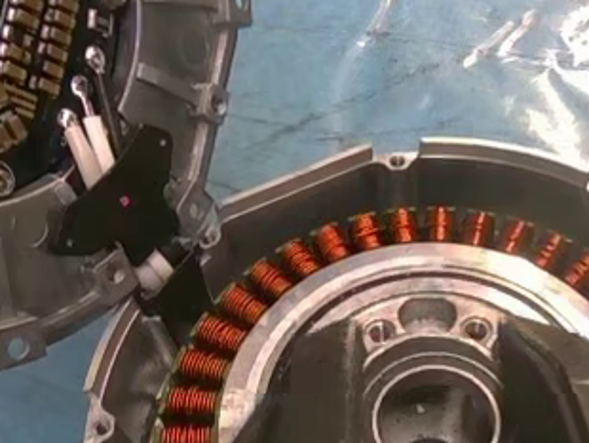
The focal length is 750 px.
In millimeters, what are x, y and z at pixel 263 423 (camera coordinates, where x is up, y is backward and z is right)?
(-20, -75, -3)

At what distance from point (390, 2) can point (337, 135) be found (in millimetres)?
57

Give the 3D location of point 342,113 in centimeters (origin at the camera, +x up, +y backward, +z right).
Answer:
(2.6, -18.3, 1.2)

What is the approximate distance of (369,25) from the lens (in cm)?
20.7

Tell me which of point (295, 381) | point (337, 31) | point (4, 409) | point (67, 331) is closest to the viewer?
point (295, 381)

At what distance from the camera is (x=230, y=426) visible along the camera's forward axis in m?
0.10

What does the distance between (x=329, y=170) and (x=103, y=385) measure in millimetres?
49

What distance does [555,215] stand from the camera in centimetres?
11.9

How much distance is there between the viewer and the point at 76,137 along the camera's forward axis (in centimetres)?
10.5

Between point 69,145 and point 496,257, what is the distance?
0.207 ft

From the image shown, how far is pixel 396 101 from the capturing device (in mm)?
184

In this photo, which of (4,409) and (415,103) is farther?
(415,103)

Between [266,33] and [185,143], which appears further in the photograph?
[266,33]

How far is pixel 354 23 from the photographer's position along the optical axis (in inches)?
8.19

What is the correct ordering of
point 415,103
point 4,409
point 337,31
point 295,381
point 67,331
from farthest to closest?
point 337,31, point 415,103, point 4,409, point 67,331, point 295,381

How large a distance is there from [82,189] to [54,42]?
0.77 inches

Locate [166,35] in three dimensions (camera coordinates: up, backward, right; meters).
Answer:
(0.027, -0.115, -0.019)

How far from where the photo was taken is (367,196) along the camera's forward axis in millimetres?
128

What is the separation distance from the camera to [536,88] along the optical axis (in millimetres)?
182

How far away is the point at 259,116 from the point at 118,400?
97 millimetres

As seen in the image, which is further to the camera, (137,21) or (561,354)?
(137,21)

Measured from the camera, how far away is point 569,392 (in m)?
0.07

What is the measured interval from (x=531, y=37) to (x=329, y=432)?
155mm
